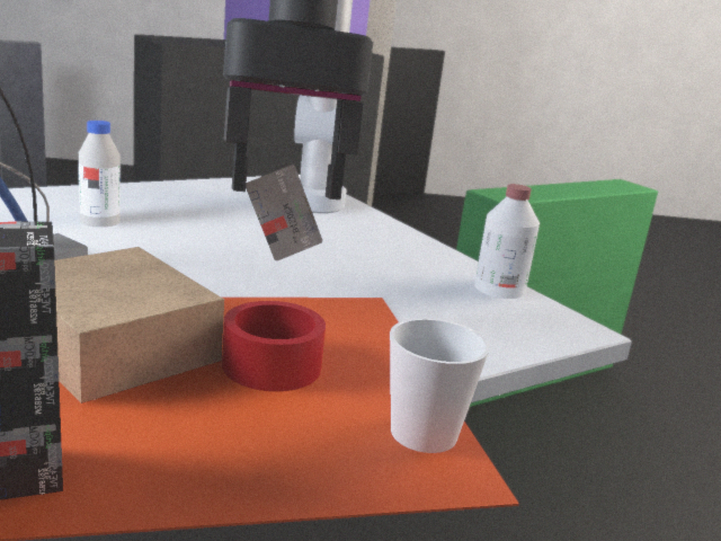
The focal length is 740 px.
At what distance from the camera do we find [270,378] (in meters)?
0.67

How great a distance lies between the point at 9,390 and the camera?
0.48m

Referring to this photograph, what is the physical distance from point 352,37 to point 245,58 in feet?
0.34

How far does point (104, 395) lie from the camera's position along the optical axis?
63.6 cm

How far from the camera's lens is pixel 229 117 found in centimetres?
70.4

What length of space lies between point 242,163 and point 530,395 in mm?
1639

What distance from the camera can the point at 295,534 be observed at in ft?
4.96

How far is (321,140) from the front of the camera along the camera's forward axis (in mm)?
1195

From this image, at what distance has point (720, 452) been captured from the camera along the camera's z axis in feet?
6.55

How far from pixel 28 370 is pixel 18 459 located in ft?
0.22

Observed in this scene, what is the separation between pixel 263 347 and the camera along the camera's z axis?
2.169 ft

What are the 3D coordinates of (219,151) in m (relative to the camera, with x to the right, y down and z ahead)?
(-0.417, -0.350, 2.186)

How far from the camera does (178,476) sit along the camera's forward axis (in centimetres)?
54.9

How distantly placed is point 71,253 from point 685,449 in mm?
1712

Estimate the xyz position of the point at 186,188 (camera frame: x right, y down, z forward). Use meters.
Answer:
(-0.298, -0.140, 1.271)

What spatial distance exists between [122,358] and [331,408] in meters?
0.19

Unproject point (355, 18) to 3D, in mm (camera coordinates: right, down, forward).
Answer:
(-17, -792, 2342)
